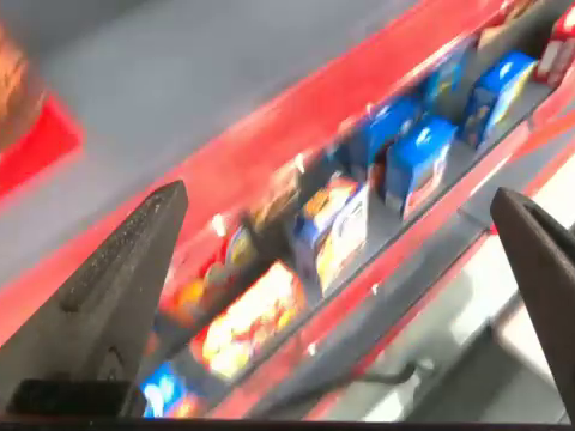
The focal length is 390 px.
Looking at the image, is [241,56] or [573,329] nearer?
[573,329]

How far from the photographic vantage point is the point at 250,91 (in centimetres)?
21.7

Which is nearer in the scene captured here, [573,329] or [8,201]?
[573,329]

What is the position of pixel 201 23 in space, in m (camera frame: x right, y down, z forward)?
(-0.054, -0.121, 0.250)

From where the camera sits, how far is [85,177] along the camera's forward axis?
0.652 ft

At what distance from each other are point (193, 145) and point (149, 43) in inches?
3.52

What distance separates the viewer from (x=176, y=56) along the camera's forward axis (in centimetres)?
23.6

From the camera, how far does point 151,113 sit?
21.6 cm

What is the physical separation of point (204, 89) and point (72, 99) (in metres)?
0.075

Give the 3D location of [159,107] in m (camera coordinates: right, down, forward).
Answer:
(-0.069, -0.059, 0.217)

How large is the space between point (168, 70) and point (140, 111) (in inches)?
1.32

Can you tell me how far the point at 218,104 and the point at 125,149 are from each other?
0.176 feet

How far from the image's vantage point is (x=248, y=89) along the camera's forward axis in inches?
8.60

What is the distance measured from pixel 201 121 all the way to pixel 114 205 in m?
0.062

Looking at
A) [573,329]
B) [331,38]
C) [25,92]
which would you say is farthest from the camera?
[331,38]

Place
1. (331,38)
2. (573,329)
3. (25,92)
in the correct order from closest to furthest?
(573,329) → (25,92) → (331,38)

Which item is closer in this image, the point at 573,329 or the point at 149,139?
the point at 573,329

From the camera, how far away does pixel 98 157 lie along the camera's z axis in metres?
0.204

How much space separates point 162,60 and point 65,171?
0.087 metres

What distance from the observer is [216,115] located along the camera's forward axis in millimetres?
211

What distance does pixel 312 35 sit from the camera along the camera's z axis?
0.774ft

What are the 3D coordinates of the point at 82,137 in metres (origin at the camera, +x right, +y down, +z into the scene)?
(-0.108, -0.041, 0.211)

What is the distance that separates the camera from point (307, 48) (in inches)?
9.09
